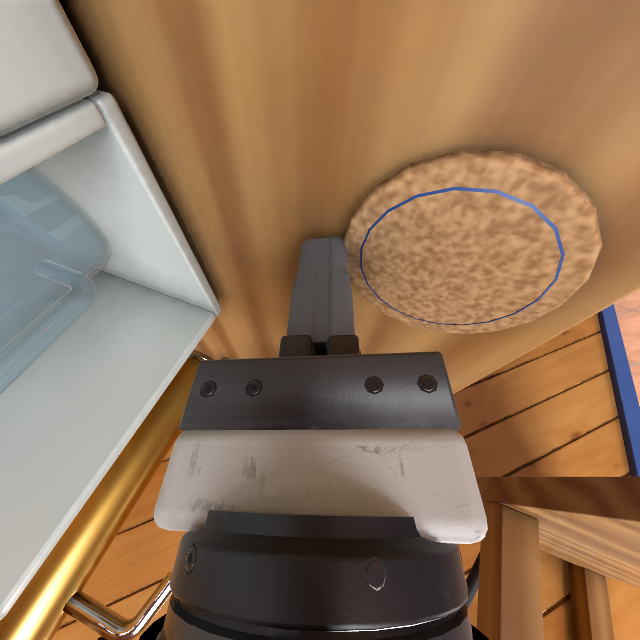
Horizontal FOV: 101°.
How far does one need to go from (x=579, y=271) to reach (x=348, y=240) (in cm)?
8.1

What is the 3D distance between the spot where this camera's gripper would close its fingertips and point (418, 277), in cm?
4.5

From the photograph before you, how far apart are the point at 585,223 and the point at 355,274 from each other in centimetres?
8.0

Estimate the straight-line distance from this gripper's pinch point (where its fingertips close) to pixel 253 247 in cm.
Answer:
4.9

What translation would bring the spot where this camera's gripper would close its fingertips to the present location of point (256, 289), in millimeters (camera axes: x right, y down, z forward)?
(-48, 11, 62)

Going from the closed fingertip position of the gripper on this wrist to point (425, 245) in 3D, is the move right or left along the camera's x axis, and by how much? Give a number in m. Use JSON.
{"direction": "right", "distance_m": 0.039}

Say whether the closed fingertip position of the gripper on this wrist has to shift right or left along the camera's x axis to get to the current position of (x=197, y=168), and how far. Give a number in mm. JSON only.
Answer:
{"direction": "left", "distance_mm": 58}

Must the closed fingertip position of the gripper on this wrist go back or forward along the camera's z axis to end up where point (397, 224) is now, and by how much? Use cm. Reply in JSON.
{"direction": "back", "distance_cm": 2.8}

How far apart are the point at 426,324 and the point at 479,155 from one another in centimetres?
8.3

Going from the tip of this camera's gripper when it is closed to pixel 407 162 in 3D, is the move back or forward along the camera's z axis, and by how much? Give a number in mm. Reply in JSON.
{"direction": "back", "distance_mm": 40}

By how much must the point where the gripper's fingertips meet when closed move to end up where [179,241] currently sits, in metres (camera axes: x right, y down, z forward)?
(-0.082, -0.012, 0.023)

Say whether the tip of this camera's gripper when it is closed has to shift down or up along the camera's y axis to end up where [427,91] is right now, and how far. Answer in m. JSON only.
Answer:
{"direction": "up", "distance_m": 0.028}

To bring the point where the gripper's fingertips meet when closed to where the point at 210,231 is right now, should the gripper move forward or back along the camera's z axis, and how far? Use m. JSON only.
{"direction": "forward", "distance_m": 0.028}

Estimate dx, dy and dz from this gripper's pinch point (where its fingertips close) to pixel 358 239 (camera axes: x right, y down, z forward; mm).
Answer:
(14, -1, -15)

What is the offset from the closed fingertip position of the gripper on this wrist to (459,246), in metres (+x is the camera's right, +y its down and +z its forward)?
(0.049, 0.006, -0.030)

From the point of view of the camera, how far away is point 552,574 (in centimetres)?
46.8

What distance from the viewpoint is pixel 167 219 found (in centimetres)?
13.6

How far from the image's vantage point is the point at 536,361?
0.683 meters

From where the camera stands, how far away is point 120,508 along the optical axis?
0.327m

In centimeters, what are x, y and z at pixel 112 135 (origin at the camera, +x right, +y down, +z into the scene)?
(-8.1, -7.2, 10.2)
